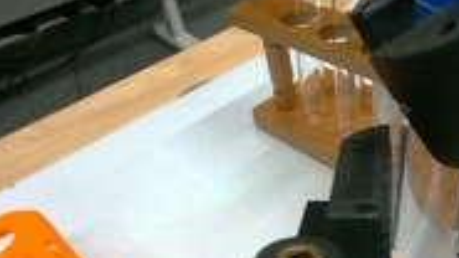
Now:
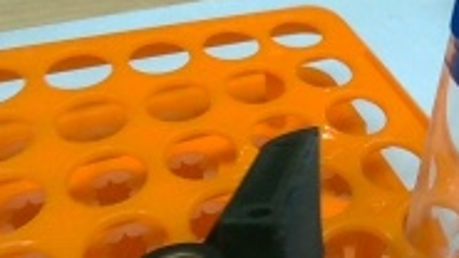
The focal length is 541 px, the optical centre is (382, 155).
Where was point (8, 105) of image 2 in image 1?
out of view
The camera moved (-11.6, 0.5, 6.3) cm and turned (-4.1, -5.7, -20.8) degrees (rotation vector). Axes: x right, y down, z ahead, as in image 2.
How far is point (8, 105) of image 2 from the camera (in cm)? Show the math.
Match in image 1: out of view, so can't triangulate
Estimated depth ≈ 14.1 cm
